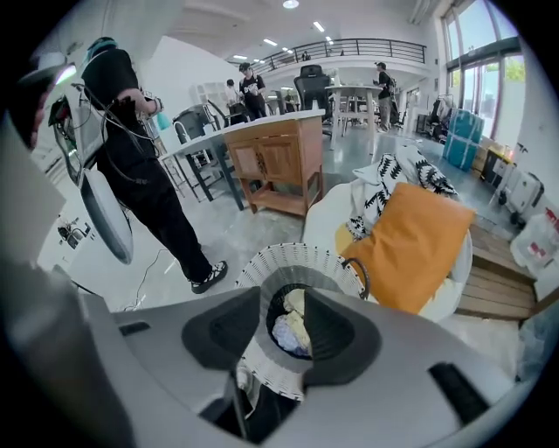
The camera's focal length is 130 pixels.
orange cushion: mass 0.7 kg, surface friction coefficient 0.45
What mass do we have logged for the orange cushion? The orange cushion's mass is logged as 0.7 kg.
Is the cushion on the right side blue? No, it's orange.
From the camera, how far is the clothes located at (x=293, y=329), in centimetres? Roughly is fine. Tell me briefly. Somewhere near 49 cm.
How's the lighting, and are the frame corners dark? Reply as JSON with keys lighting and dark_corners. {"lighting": "bright", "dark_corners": true}
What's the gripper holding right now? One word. Nothing
